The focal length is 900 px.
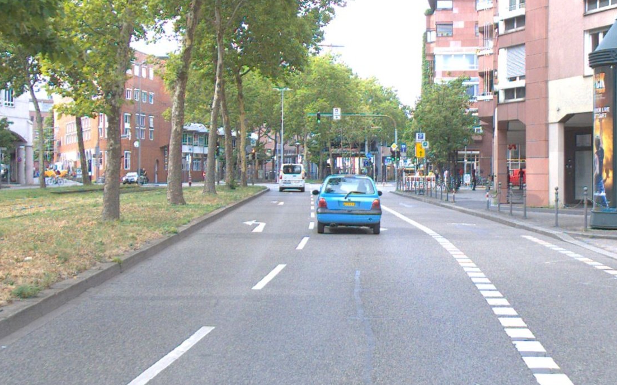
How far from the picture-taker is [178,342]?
8.15 metres

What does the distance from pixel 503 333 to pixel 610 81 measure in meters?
15.4

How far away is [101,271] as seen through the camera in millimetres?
12311

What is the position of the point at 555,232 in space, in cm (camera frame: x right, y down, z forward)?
(611, 96, 2200)

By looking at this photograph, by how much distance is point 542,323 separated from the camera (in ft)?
30.1

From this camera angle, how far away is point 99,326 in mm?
8918

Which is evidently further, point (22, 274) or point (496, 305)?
point (22, 274)

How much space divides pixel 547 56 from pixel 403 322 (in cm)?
2669

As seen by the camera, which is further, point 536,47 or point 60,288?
point 536,47

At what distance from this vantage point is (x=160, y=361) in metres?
7.44

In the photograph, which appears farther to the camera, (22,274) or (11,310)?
(22,274)

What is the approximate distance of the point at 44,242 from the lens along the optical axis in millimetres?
16032

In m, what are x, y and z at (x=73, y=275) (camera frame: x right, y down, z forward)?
(-2.94, 1.00, 11.68)

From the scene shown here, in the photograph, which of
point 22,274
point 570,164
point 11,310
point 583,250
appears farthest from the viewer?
point 570,164

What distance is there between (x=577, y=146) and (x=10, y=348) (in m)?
31.8

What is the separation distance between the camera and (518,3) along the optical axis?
35.8 m

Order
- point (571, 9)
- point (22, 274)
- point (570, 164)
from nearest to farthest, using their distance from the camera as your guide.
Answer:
1. point (22, 274)
2. point (571, 9)
3. point (570, 164)

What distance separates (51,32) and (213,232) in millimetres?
10714

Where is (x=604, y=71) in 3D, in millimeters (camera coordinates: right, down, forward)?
(7488, -2911, 22332)

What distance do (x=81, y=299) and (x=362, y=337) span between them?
3.90 metres

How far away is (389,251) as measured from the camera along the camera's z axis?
56.0 feet

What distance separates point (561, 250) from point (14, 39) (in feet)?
36.9

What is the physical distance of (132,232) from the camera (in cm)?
1823
